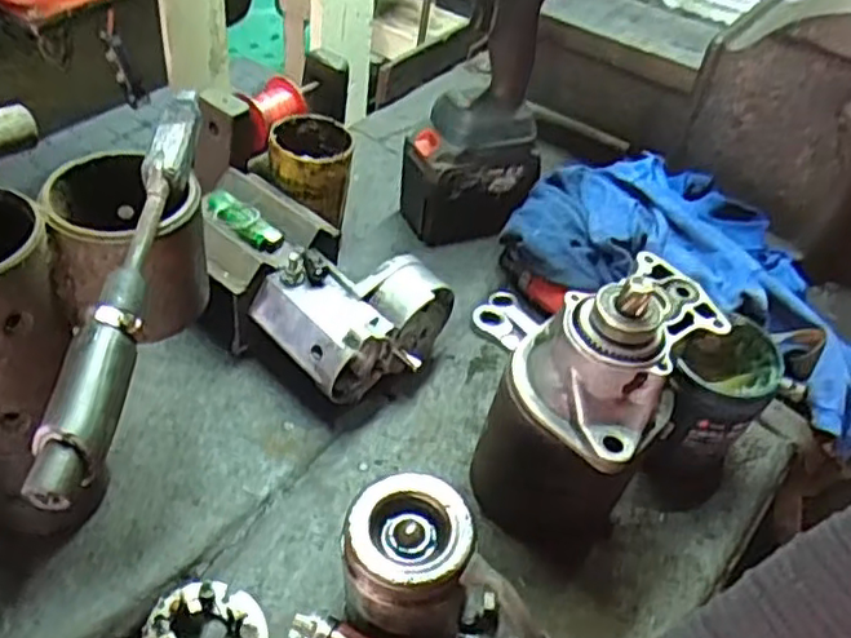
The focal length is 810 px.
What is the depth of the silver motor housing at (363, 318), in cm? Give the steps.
Opposite edges: (247, 312), (452, 312)
Real span ≈ 16.9 cm
Apparent span = 452 - 247 = 205 px
Distance = focal length * real span / apparent span = 810 * 16.9 / 205 = 66.8 cm
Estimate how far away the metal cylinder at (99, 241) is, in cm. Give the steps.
Opposite edges: (138, 153), (139, 342)
Real span ≈ 11.4 cm
Apparent span = sqrt((139 - 138)^2 + (342 - 153)^2) = 189 px
Distance = focal length * real span / apparent span = 810 * 11.4 / 189 = 48.9 cm
